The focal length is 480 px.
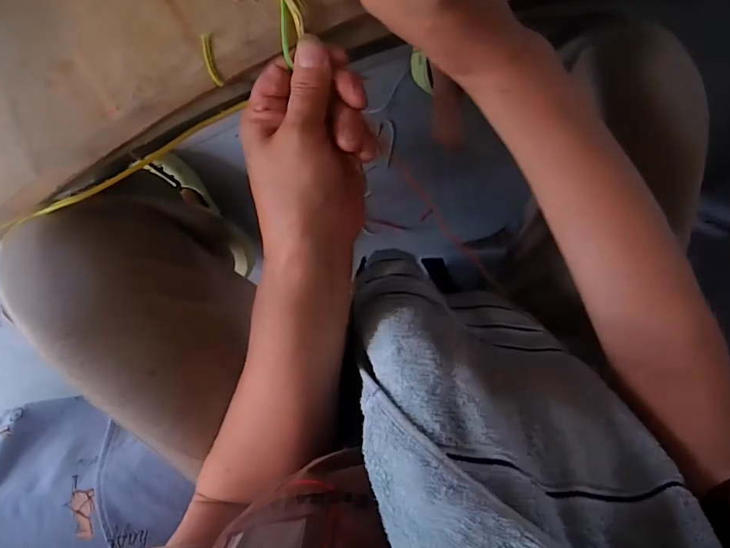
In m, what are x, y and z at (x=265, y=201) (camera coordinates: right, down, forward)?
(-0.050, -0.038, 0.242)

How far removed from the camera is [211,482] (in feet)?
0.97

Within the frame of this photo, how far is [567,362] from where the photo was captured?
0.27 metres

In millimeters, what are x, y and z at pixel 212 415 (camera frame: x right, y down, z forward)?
(-102, 95, 300)

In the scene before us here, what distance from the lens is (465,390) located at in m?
0.22

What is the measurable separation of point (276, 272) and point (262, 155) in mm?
62

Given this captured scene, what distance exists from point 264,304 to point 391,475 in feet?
0.39

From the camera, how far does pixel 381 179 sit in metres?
0.76

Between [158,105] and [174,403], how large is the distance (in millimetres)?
189

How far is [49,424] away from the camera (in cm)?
57.7

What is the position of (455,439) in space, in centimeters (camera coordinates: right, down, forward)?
(4.2, 7.0, 19.8)

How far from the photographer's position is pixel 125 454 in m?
0.47

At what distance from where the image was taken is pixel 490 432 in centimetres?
19.6

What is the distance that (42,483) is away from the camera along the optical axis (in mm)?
466

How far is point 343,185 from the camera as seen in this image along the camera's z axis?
0.814 feet

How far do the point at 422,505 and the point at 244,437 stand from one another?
0.15 metres
